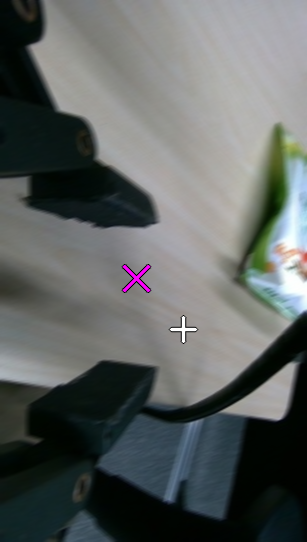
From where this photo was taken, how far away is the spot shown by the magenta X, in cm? 18.7
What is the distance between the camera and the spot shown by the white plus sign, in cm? 21.9
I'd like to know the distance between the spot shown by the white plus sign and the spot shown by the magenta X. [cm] 6.3
